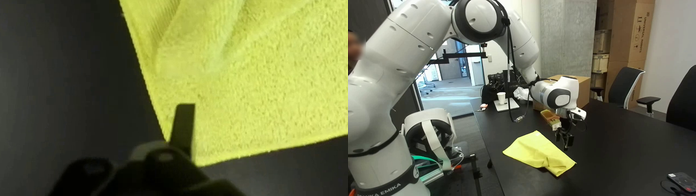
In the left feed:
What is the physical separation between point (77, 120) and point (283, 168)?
0.134 meters

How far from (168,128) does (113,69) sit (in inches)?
1.95

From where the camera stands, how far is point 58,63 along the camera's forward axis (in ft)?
0.849

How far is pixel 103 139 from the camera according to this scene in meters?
0.274

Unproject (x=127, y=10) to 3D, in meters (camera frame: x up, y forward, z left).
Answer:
(0.050, 0.240, 0.027)

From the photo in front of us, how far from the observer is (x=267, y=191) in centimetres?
27.8

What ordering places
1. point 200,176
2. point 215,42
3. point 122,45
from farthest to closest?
point 122,45, point 215,42, point 200,176

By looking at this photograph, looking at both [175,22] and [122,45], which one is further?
[122,45]

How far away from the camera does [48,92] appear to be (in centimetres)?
26.5

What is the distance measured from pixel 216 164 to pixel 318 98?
7.6 cm

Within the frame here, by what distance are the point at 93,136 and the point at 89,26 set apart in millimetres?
70

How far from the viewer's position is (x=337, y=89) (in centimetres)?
24.7

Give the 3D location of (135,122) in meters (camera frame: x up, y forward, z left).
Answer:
(-0.015, 0.269, 0.024)

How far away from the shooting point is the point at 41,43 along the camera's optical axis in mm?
255

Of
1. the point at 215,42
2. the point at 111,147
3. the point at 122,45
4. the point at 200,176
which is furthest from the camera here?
the point at 111,147

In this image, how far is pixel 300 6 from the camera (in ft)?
0.742

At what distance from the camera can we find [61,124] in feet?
0.893

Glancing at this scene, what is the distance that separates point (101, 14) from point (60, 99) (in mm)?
60

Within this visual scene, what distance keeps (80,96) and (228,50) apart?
3.77 inches

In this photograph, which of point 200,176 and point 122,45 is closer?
point 200,176

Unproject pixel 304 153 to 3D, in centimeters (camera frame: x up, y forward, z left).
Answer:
(-3.5, 26.5, -8.3)

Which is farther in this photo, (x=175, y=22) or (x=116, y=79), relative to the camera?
(x=116, y=79)

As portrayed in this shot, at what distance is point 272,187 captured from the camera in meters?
0.276
